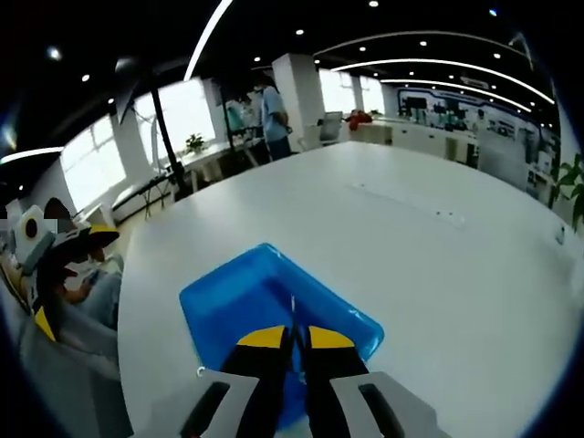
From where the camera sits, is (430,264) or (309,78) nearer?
(430,264)

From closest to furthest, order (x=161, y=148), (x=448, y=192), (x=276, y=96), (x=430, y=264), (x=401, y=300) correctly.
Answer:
1. (x=401, y=300)
2. (x=430, y=264)
3. (x=448, y=192)
4. (x=276, y=96)
5. (x=161, y=148)

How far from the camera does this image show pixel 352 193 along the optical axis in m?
0.423

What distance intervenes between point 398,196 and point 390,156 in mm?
397

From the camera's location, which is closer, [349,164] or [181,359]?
[181,359]

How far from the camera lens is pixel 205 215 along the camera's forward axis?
450 millimetres

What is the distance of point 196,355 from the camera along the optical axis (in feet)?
0.533

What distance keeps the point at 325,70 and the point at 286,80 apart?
1.646m

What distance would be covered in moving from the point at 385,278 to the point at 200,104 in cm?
434.0

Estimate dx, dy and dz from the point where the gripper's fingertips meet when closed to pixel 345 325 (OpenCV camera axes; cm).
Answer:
(3.9, 1.6, 2.1)

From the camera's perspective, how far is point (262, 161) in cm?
220.6

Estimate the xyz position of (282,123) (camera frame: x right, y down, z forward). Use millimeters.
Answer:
(-118, -1090, 1698)

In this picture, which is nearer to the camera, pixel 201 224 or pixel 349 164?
pixel 201 224

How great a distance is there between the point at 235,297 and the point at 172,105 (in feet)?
13.868

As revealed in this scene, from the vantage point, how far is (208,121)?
3229 mm

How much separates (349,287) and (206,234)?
0.973 feet

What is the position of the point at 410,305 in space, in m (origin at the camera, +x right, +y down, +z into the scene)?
(0.131, 0.081, 0.179)

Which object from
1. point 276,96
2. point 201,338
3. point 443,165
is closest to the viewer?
point 201,338

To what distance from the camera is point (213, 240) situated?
350mm

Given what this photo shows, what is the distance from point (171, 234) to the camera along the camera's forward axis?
1.330 ft

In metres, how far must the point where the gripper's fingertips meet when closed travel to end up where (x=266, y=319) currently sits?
0.084

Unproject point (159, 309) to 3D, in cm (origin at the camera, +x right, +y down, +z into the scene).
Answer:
(-20.0, 11.4, 21.9)

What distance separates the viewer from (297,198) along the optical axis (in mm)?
440

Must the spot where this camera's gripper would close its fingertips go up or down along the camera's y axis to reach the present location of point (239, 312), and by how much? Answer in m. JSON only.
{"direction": "down", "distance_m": 0.032}

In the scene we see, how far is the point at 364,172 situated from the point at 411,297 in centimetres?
44.3

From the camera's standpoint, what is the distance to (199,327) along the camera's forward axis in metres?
0.157

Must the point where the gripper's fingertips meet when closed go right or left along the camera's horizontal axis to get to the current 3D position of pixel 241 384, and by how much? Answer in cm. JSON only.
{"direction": "left", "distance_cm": 2.2}
